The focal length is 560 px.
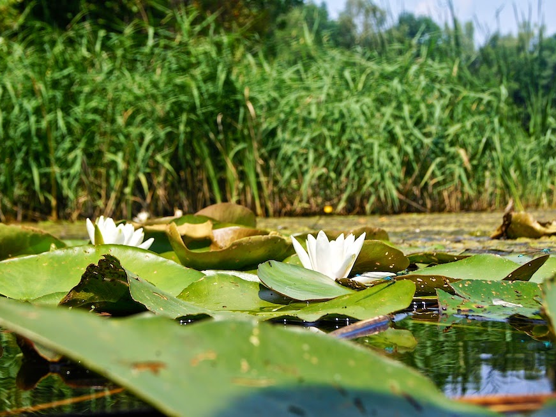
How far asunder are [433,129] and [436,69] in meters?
0.52

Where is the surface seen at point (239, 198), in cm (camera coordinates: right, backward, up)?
(-24, -357, 6)

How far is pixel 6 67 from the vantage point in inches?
138

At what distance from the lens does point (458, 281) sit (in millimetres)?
778

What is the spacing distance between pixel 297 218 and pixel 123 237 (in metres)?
2.27

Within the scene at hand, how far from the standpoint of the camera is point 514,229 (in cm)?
179

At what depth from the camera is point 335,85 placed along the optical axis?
12.5 feet

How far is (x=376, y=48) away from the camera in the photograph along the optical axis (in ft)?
14.2

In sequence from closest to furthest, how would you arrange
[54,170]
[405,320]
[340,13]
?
1. [405,320]
2. [54,170]
3. [340,13]

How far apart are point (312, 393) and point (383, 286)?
0.45 m

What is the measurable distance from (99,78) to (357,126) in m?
1.61

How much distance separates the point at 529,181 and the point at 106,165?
274 centimetres

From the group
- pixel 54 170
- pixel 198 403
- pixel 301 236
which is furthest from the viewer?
pixel 54 170

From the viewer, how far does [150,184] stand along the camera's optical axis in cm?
364

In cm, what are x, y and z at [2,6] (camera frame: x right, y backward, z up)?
(-310, -630, 228)

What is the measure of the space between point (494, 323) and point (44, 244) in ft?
3.02

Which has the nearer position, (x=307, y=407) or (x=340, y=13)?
(x=307, y=407)

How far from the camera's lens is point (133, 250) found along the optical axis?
92 cm

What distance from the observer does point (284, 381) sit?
320 mm

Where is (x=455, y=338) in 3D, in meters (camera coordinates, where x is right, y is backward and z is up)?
(0.20, -0.65, -0.15)

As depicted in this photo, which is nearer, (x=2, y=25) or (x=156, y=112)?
(x=156, y=112)

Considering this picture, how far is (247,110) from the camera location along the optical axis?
3.39 metres

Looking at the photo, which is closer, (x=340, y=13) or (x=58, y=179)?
(x=58, y=179)
